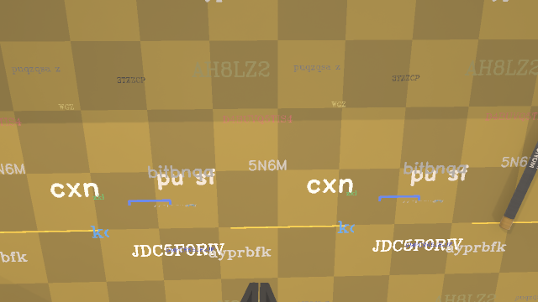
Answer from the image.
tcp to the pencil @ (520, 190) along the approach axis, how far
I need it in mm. 119
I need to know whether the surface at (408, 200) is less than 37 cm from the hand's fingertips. yes
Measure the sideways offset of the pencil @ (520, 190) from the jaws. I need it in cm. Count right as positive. 19.9
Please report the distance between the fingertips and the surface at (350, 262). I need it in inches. 6.2
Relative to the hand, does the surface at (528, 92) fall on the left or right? right
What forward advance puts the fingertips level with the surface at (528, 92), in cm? 12.2
